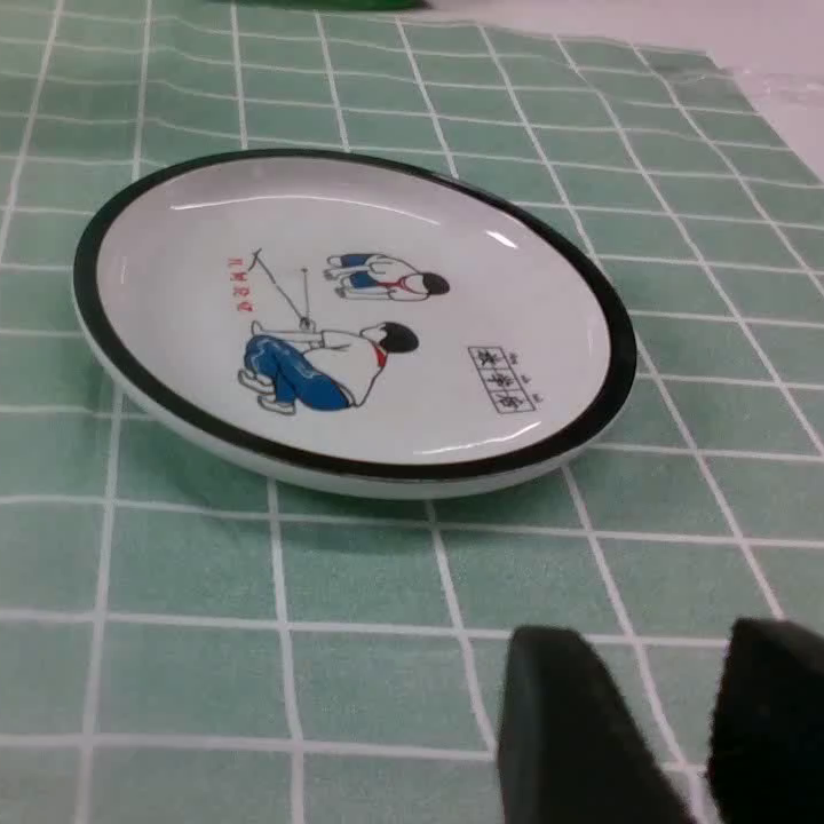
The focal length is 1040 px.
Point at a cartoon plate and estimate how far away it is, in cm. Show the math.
Position in the image: (355, 321)
Opposite edges: (72, 274), (634, 376)
Apparent span = sqrt((634 - 72)^2 + (376 - 274)^2) = 571 px
Physical span: about 19.0 cm
Depth = focal length * physical span / apparent span = 1040 * 19.0 / 571 = 34.6 cm
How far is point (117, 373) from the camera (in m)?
0.312
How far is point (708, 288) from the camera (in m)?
0.432
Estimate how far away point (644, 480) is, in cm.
34.2
